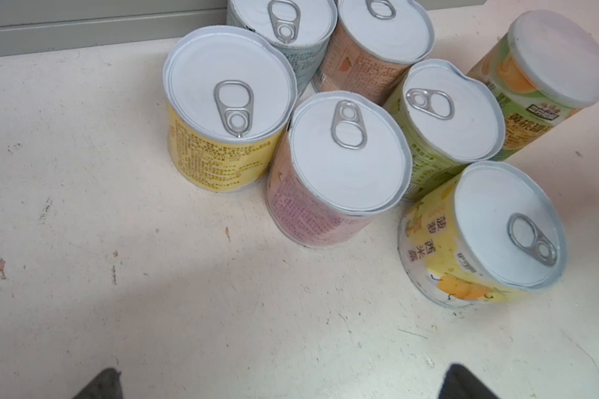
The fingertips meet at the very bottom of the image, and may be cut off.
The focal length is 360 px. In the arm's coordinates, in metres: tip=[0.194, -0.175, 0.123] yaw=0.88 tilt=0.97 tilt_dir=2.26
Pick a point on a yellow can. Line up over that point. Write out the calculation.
Yellow can: at (483, 236)
Where the gripper would land: (221, 390)
Gap right in the picture ≈ 0.134 m
Gap up in the picture ≈ 0.070 m
Picture right, in the arm's axes = (cos(yaw), sin(yaw)) = (cos(0.88), sin(0.88)) = (0.637, 0.771)
Picture up, in the arm's axes = (-sin(yaw), cos(yaw)) = (-0.771, 0.637)
Move = gap right × picture right + gap up × picture up = 0.134 × (0.637, 0.771) + 0.070 × (-0.771, 0.637) = (0.031, 0.148) m
Goal = tip + move = (0.194, -0.175) + (0.031, 0.148) = (0.225, -0.027) m
Length of the move = √(0.031² + 0.148²) = 0.151 m
Lined up to begin with (within 0.02 m)? 0.151 ≥ 0.02, so no
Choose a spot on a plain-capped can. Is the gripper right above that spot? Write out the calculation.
Plain-capped can: at (443, 109)
Where the gripper would land: (221, 390)
Gap right in the picture ≈ 0.127 m
Gap up in the picture ≈ 0.149 m
Picture right, in the arm's axes = (cos(yaw), sin(yaw)) = (cos(0.88), sin(0.88)) = (0.637, 0.771)
Picture up, in the arm's axes = (-sin(yaw), cos(yaw)) = (-0.771, 0.637)
Move = gap right × picture right + gap up × picture up = 0.127 × (0.637, 0.771) + 0.149 × (-0.771, 0.637) = (-0.034, 0.193) m
Goal = tip + move = (0.194, -0.175) + (-0.034, 0.193) = (0.160, 0.018) m
Length of the move = √((-0.034)² + 0.193²) = 0.196 m
Lined up (within 0.02 m)? 0.196 ≥ 0.02, so no
